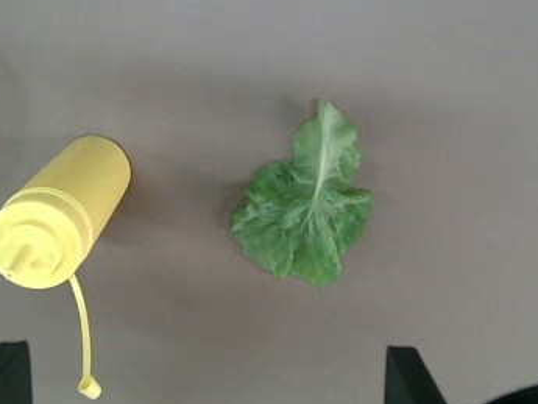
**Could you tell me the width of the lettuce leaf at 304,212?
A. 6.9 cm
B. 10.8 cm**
B. 10.8 cm

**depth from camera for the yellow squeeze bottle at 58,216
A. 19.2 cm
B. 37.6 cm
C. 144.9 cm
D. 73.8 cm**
B. 37.6 cm

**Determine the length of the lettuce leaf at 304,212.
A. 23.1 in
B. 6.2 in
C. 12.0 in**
B. 6.2 in

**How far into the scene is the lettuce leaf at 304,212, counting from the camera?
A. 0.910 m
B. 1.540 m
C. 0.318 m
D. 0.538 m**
D. 0.538 m

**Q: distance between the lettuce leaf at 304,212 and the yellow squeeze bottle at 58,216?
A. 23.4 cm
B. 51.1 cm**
A. 23.4 cm

